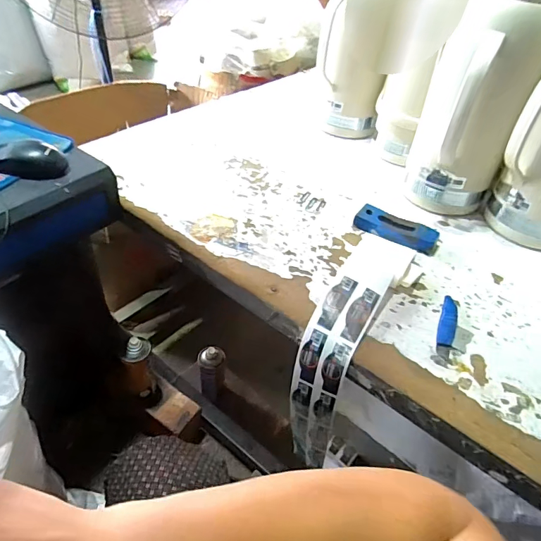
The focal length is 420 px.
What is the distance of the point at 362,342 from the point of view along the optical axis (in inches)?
21.29

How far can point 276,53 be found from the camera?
63.21 inches

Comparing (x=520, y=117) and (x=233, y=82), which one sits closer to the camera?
(x=520, y=117)

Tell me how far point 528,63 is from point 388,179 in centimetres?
32.7

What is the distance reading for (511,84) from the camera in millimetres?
613

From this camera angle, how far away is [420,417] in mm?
506

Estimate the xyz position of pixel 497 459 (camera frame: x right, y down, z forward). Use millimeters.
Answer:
(248, 207, 459)

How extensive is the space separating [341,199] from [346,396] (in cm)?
49.4

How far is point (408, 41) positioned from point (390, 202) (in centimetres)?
32.3

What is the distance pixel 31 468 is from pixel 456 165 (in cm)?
81.1

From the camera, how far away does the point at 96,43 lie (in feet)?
5.058

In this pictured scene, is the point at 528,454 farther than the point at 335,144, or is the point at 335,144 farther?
the point at 335,144

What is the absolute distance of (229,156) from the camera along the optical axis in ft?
2.863

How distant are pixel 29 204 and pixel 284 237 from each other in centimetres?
37.1

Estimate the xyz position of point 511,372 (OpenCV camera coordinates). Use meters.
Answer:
(0.302, 0.128, 0.525)

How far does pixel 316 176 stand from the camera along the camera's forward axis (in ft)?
2.764

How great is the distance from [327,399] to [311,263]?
0.654 feet

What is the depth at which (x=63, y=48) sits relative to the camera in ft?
7.685

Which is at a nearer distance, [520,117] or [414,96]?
[520,117]

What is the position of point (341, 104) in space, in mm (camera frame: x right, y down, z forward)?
(158, -368, 932)

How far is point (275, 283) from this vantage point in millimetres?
608

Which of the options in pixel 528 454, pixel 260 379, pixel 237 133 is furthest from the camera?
pixel 260 379

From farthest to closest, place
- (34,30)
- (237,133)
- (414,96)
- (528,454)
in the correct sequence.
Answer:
(34,30) > (237,133) > (414,96) > (528,454)
